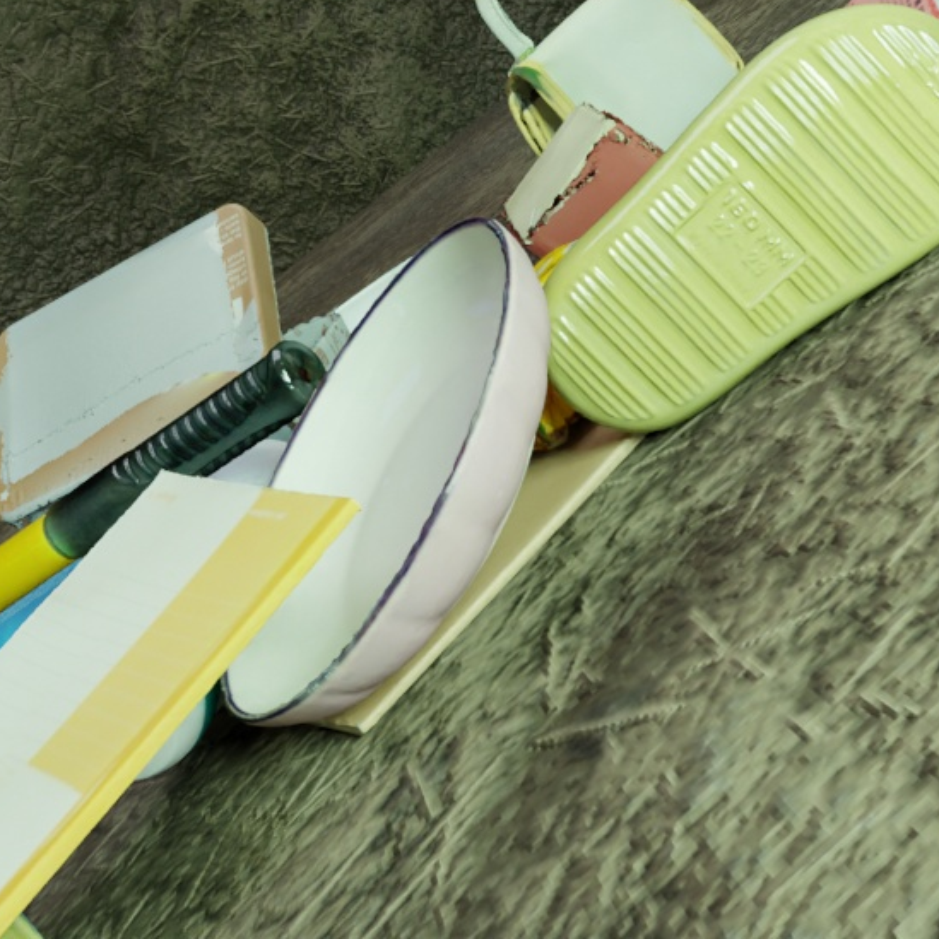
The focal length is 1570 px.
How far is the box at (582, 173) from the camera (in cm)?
86.1
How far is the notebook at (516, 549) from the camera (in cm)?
61.9
